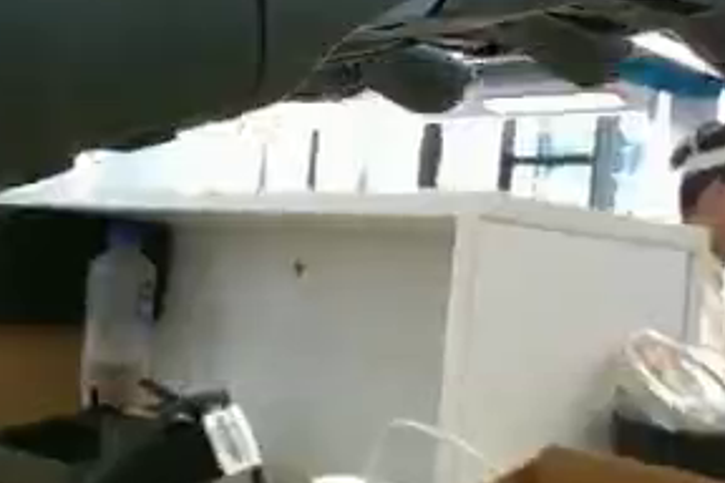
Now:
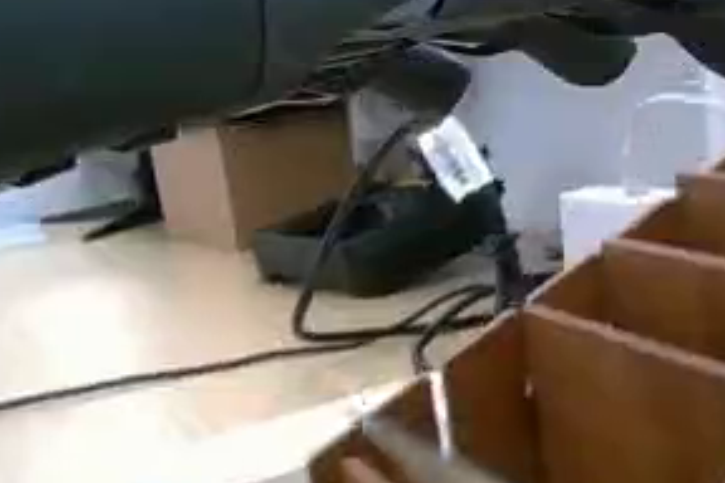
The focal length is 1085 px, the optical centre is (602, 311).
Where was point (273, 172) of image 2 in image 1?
out of view
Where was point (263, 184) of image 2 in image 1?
out of view
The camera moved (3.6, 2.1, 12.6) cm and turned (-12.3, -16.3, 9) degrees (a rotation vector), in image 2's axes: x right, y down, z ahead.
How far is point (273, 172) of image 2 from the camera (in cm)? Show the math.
Match in image 1: out of view, so can't triangulate
Depth: about 97.2 cm
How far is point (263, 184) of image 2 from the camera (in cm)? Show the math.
Match in image 1: out of view, so can't triangulate
Depth: about 97.1 cm
